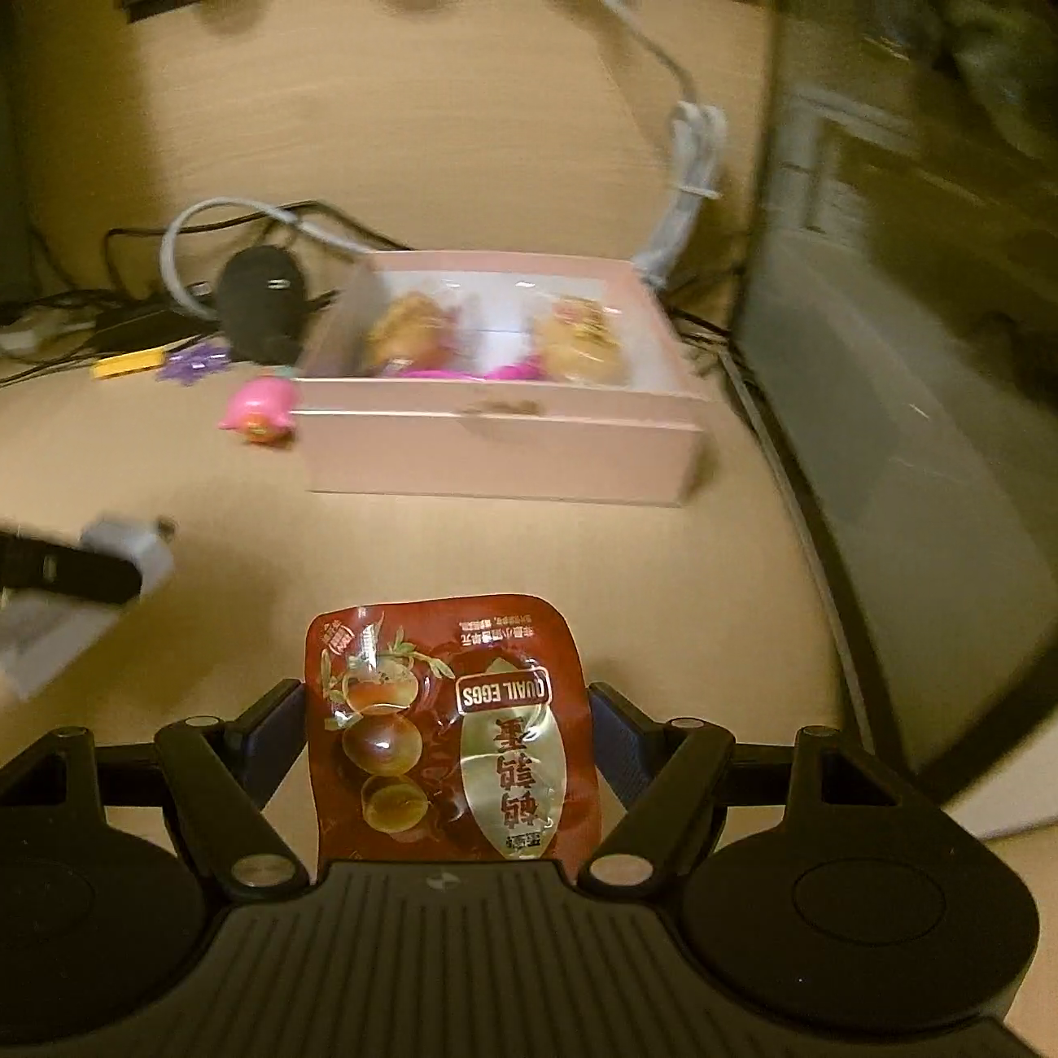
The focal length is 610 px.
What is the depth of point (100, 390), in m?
0.426
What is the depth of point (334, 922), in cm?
5.1
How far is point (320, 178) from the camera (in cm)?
42.5
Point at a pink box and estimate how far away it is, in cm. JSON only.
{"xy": [369, 435], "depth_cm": 29.2}
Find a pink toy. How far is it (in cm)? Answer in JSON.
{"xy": [260, 409], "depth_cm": 33.1}
